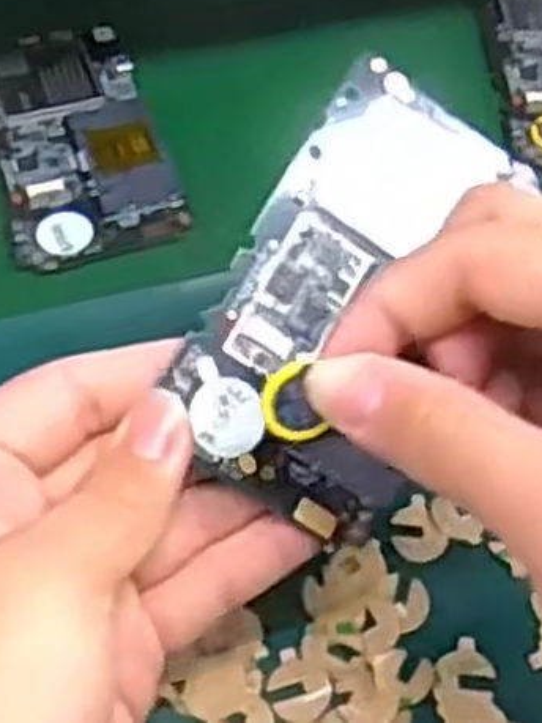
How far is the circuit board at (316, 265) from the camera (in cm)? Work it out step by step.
Endpoints: (468, 123), (249, 493)
Actual span ~ 11.5 cm
Apparent span = sqrt((468 - 249)**2 + (493 - 123)**2) = 430 px
Focal length ~ 1180 px
Depth = focal length * actual span / apparent span = 1180 * 11.5 / 430 = 31.6 cm
